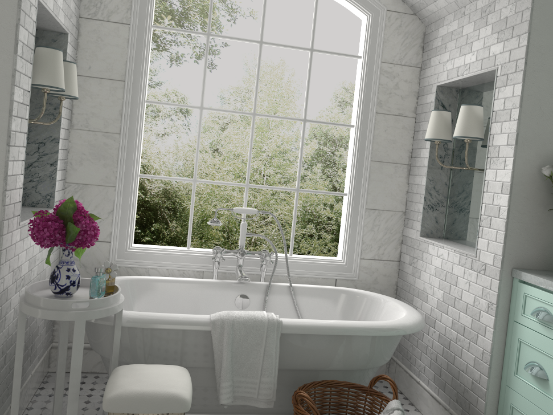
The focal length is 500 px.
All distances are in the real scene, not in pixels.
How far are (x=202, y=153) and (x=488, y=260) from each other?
6.37 metres

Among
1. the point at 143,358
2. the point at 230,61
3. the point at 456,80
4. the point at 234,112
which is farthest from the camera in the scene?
the point at 230,61

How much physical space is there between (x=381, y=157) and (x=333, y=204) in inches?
209

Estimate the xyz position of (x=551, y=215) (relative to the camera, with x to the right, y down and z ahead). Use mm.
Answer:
(1511, 41, 2779)

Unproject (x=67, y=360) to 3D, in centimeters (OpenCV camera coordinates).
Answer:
(-145, 106, 354)

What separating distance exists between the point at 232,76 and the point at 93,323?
6576 millimetres

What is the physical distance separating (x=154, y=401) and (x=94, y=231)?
0.79 meters

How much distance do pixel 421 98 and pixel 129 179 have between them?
2227 mm

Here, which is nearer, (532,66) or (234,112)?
(532,66)

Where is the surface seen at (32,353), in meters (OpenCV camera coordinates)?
(-1.43, 0.85, 2.99)

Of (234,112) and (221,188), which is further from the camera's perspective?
(221,188)

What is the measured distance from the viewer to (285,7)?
8622 mm

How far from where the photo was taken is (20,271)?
2584 mm

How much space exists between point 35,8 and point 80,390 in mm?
2327

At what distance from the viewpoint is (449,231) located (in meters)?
3.61

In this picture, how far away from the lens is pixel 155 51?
8286 millimetres

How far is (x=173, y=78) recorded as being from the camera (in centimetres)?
838

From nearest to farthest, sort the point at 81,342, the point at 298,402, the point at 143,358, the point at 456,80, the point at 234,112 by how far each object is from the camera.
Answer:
the point at 81,342, the point at 298,402, the point at 143,358, the point at 456,80, the point at 234,112

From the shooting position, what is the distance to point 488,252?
113 inches

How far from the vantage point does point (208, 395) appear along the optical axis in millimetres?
2775

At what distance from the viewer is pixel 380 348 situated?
2885mm

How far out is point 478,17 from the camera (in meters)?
3.12

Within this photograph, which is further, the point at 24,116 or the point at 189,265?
the point at 189,265
